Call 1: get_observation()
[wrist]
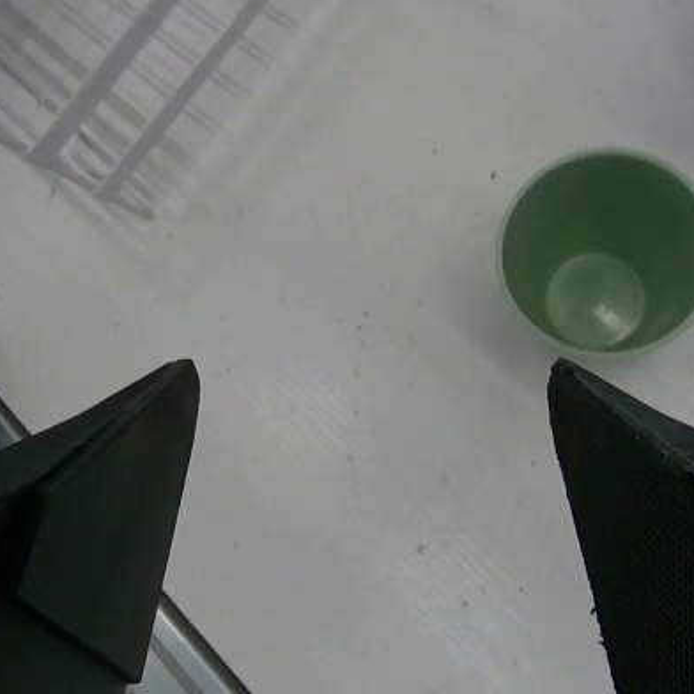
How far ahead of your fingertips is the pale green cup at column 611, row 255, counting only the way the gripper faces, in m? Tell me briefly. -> Approx. 0.15 meters.
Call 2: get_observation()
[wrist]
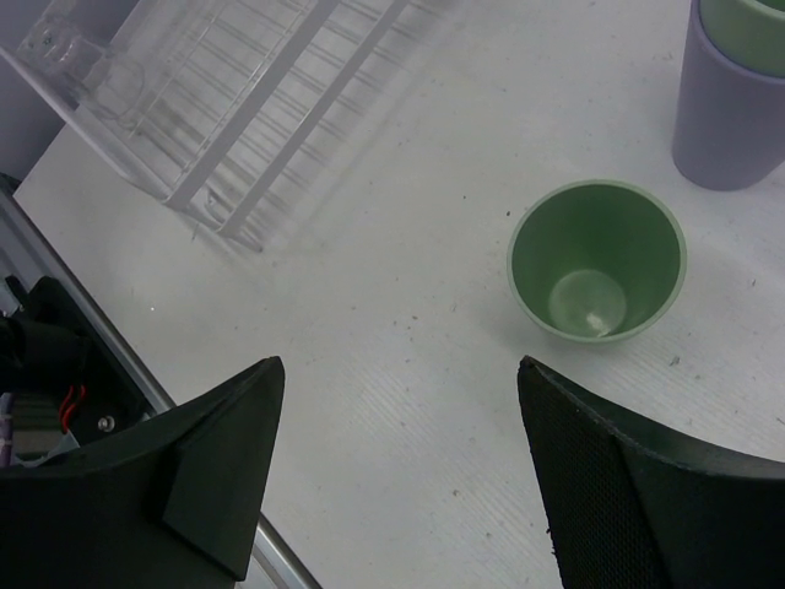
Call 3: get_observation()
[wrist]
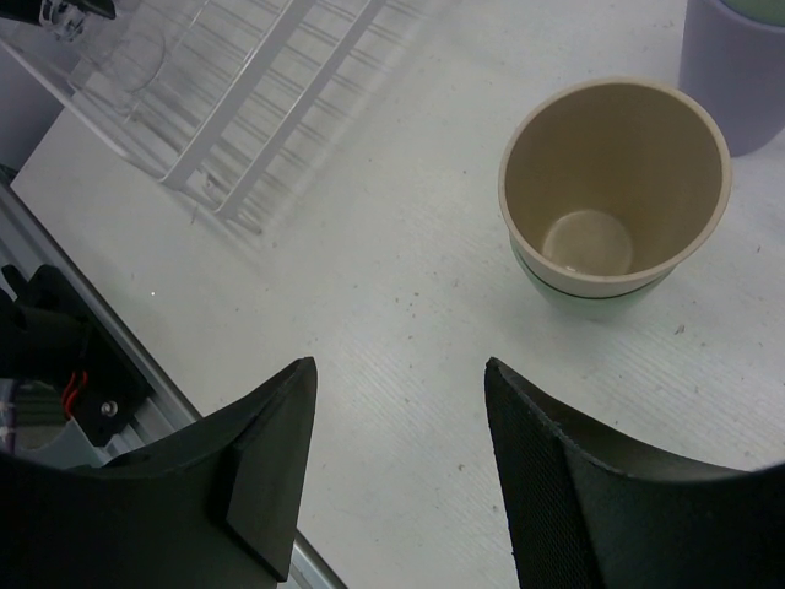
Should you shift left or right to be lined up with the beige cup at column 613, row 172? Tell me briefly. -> Right, as far as I can tell.
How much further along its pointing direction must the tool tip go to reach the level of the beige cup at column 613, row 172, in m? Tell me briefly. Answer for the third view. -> Around 0.11 meters forward.
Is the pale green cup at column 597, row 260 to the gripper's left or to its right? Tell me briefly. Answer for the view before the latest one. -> Looks like right.
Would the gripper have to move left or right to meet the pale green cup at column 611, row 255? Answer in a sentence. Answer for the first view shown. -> It's right for the pale green cup at column 611, row 255.
